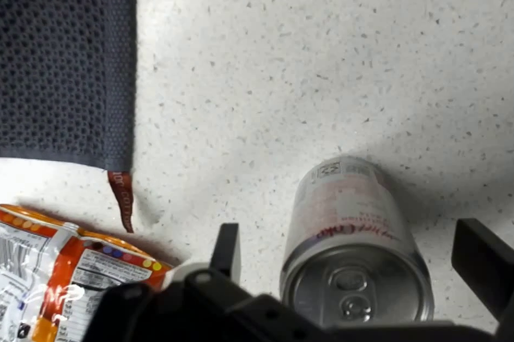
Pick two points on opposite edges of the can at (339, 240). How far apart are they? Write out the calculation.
Actual size ≈ 4.7 cm
Endpoints: (285, 244), (412, 236)
Apparent size = √((412 − 285)² + (244 − 236)²) = 127 px
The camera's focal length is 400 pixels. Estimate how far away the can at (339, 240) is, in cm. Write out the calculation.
Distance = focal length × actual size ÷ apparent size = 400 × 4.7 ÷ 127 = 14.8 cm
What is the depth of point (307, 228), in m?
0.15
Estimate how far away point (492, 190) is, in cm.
21.9
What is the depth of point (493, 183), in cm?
21.7
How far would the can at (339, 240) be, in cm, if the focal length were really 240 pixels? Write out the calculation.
Distance = focal length × actual size ÷ apparent size = 240 × 4.7 ÷ 127 = 8.9 cm
